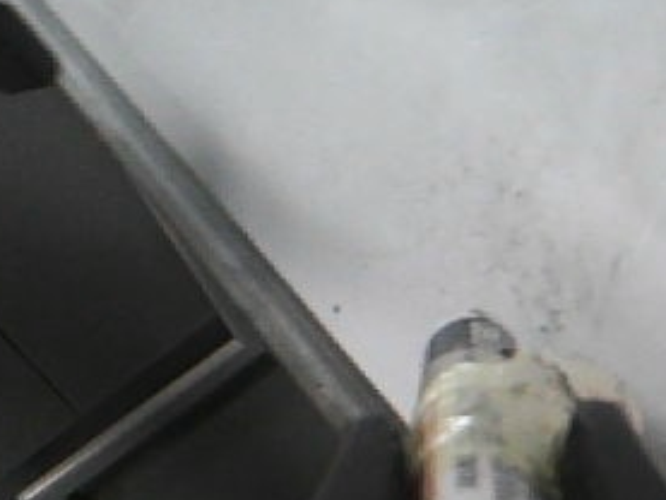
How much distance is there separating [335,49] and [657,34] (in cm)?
11.4

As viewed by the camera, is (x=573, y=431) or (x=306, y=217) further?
(x=306, y=217)

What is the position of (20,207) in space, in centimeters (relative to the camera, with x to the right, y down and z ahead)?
(-28.7, -4.1, 113.9)

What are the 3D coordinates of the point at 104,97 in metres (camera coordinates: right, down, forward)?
(-0.083, -0.056, 0.443)

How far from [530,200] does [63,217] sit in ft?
3.11

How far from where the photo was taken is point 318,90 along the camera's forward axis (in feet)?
1.11

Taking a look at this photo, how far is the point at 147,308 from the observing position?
131.7cm

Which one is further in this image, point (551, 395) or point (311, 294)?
point (311, 294)

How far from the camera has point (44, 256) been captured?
3.927 feet

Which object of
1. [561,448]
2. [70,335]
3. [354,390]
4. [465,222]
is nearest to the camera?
[561,448]

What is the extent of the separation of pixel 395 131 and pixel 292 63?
0.171ft

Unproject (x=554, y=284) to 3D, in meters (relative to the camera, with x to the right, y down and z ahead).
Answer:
(0.051, 0.008, 0.267)

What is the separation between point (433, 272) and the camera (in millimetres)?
302

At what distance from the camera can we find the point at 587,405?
11.0 cm

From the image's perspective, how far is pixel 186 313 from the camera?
1.35 m

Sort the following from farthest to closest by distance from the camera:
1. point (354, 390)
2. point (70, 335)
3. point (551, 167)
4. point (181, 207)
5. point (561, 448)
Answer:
point (70, 335), point (181, 207), point (354, 390), point (551, 167), point (561, 448)

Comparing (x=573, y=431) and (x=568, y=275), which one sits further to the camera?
(x=568, y=275)

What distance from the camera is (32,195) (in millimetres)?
1134

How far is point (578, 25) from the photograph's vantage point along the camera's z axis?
0.25m

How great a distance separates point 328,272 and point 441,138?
6.4 centimetres

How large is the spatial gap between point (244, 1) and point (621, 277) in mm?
168

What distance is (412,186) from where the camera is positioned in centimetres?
30.6

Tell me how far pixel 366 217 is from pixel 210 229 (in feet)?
0.27
